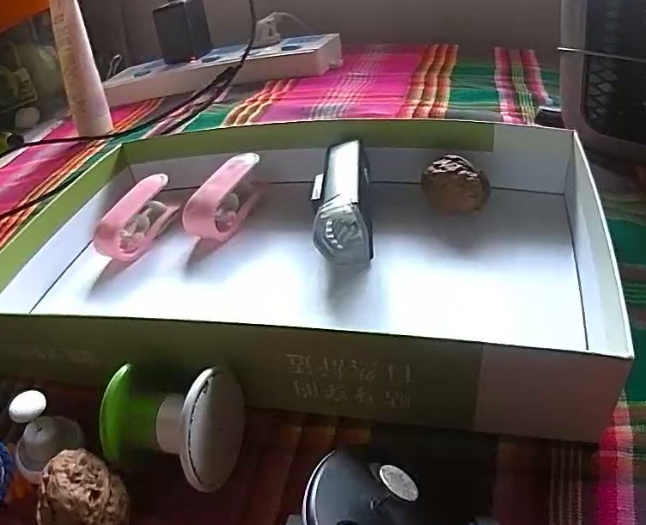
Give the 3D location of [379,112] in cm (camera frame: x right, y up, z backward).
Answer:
(3.5, 10.2, -34.6)

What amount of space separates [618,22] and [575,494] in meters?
0.235

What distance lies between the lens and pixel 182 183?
0.294 meters

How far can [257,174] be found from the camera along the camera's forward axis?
0.915 feet

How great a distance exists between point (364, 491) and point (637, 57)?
254 mm

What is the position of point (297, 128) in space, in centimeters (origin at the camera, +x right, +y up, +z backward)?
(-1.3, 6.7, -25.9)

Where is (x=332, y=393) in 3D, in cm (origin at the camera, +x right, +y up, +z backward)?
(0.3, -3.6, -14.2)

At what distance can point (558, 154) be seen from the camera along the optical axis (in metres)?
0.226

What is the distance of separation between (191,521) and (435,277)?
0.122 m

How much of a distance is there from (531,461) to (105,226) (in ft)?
0.673

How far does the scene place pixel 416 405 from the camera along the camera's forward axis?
137 millimetres

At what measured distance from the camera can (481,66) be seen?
443 mm

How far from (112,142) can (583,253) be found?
1.225 ft

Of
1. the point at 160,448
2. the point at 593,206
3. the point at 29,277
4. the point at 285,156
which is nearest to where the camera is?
the point at 160,448

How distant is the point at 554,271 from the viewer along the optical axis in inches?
7.50

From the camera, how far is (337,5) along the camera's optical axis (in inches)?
23.60

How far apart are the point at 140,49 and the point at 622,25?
0.640 m

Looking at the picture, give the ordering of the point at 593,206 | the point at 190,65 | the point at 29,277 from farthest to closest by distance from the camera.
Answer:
the point at 190,65 > the point at 29,277 > the point at 593,206

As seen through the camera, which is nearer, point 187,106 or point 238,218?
point 238,218

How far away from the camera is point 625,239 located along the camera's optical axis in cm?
20.7

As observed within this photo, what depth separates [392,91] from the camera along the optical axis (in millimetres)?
397

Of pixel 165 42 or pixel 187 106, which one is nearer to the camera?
pixel 187 106

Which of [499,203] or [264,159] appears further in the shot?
[264,159]
